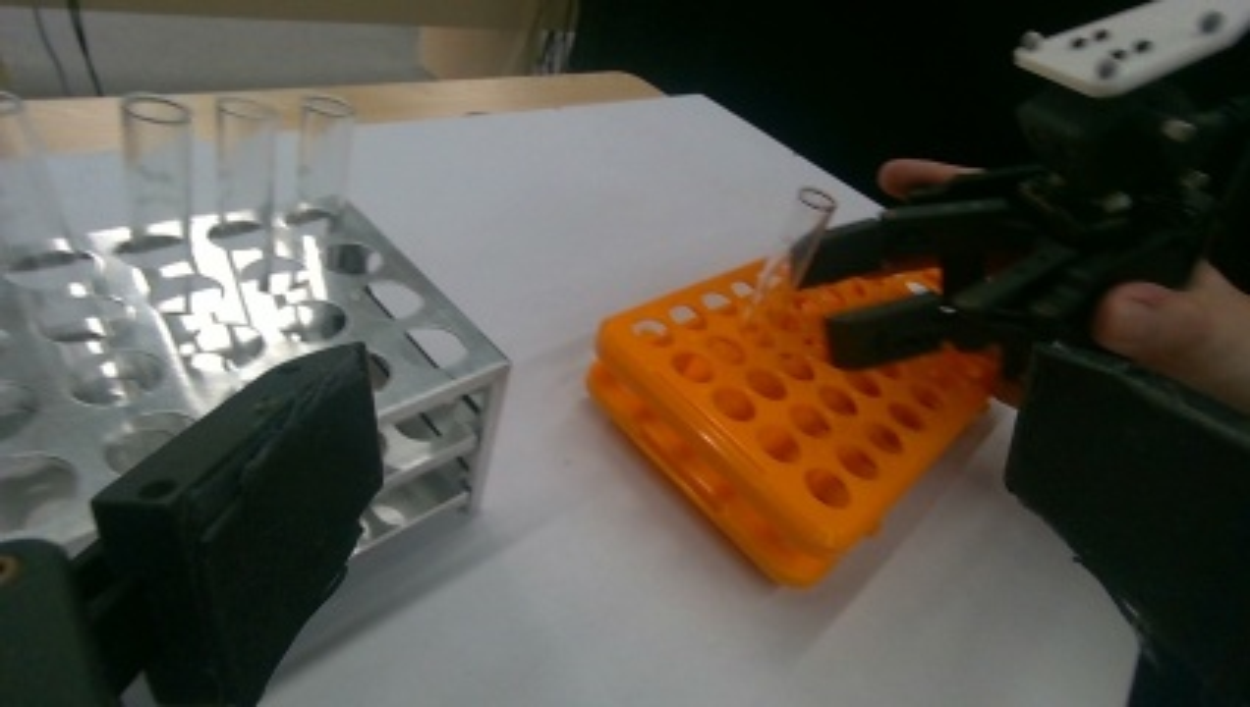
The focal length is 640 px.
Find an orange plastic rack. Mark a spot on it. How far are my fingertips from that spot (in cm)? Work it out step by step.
Where the fingertips would meet: at (679, 396), depth ≈ 11.4 cm
Orange plastic rack: at (791, 443), depth ≈ 23.7 cm
Ahead = object depth − fingertip depth = 23.7 − 11.4 = 12.3 cm
Right of the fingertips ≈ 5.2 cm
Down from the fingertips ≈ 2.6 cm
Straight-line distance = √(ahead² + right² + down²) = √(12.3² + 5.2² + 2.6²) = 13.6 cm
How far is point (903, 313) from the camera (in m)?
0.222
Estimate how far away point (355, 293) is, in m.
0.193
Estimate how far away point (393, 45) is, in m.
2.303
